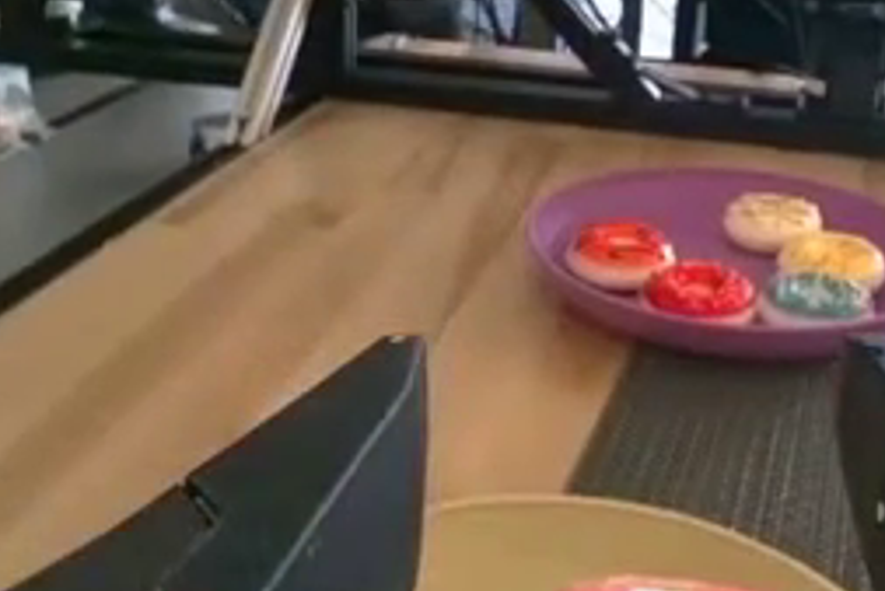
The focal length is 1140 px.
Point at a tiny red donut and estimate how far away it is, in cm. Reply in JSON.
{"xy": [697, 292], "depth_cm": 48.2}
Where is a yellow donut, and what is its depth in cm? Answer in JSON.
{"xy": [844, 257], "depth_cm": 52.4}
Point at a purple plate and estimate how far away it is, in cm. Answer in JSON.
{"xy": [673, 197], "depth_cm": 60.3}
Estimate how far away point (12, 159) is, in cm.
273.5
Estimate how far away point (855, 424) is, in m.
0.103
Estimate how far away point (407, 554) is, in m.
0.095
